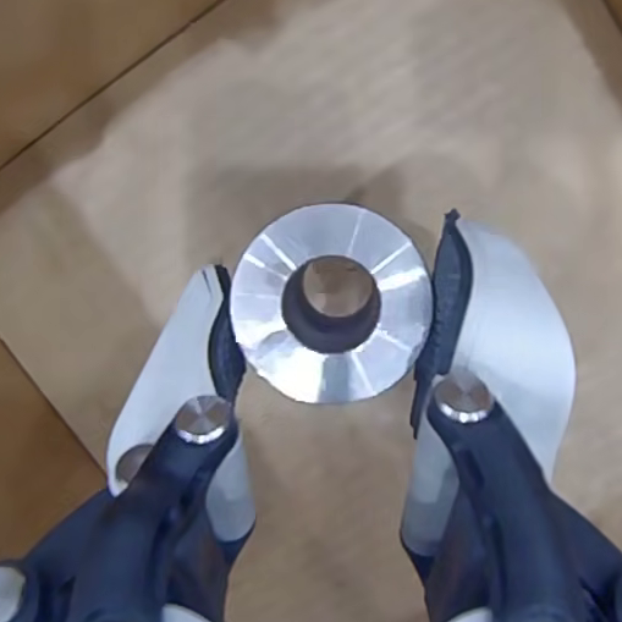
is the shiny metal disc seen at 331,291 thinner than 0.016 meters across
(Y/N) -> N.
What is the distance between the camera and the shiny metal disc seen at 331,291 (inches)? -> 4.8 inches.
